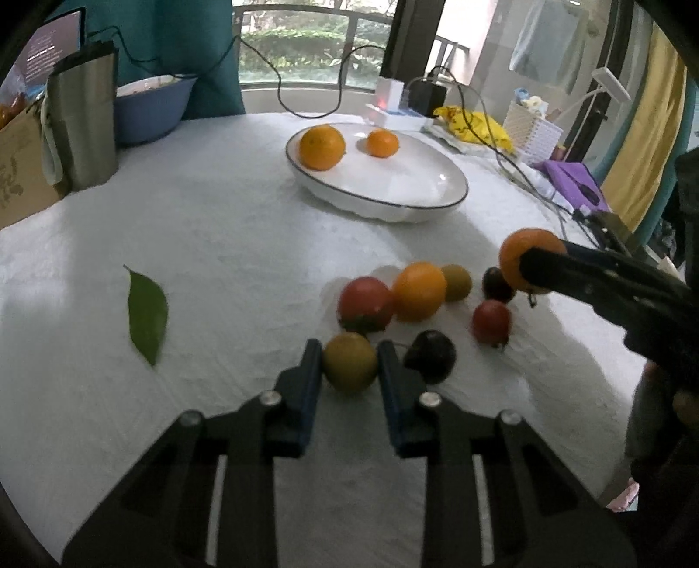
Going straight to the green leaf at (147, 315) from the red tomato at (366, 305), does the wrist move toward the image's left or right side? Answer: left
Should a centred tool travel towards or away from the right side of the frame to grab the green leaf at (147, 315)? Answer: away from
